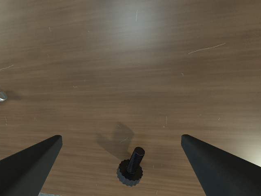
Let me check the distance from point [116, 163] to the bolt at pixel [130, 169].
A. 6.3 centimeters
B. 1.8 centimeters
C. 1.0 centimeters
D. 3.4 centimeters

D. 3.4 centimeters

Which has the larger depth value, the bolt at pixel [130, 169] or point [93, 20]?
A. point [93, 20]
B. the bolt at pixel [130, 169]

B. the bolt at pixel [130, 169]

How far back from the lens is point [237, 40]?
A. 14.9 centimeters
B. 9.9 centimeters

A. 14.9 centimeters

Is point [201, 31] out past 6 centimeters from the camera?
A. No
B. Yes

B. Yes

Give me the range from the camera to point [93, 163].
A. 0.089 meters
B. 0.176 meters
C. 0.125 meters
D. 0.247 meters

D. 0.247 meters

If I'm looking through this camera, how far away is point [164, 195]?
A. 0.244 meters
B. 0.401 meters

A. 0.244 meters

